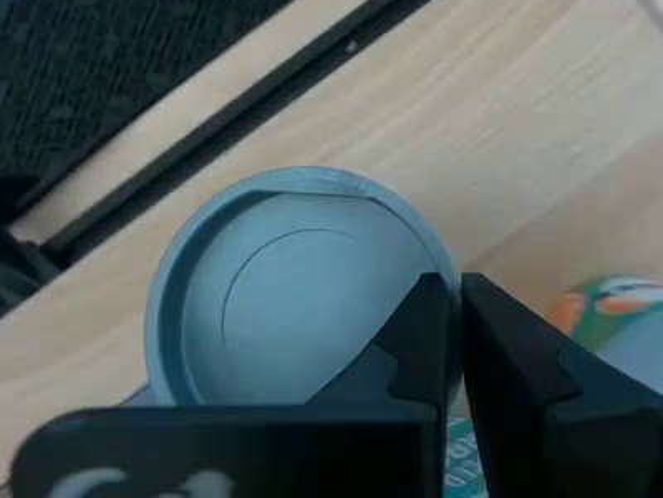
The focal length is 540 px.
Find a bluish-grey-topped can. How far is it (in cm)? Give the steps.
Position in the image: (295, 259)
Endpoints: (147, 369), (408, 205)
Apparent size = √((408 - 147)² + (369 - 205)²) = 308 px
True size ≈ 6.5 cm
Distance = focal length × true size / apparent size = 540 × 6.5 / 308 = 11.4 cm
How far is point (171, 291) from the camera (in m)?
0.115
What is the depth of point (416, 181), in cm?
19.9
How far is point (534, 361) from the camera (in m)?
0.069
